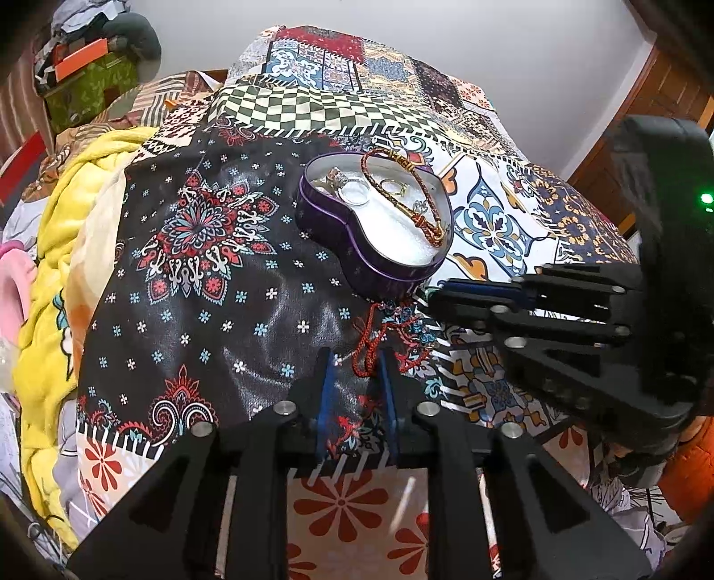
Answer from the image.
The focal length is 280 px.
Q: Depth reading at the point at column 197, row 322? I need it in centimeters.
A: 12.2 cm
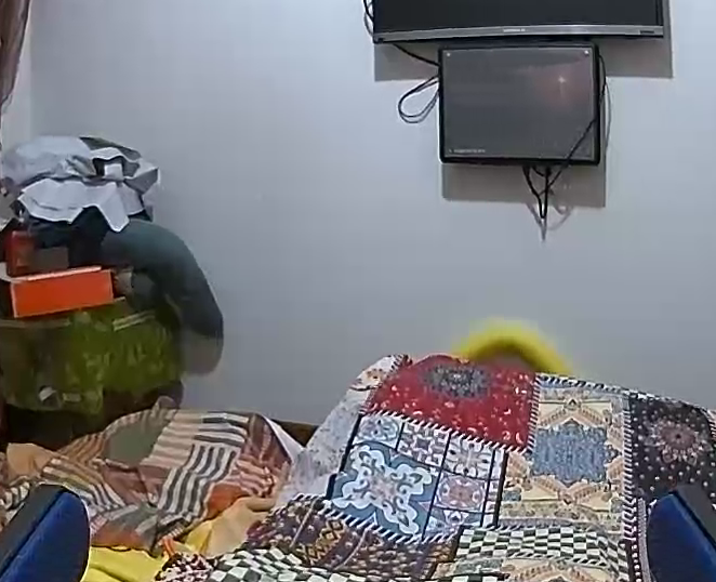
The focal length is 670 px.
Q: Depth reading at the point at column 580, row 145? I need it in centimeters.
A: 149.0 cm
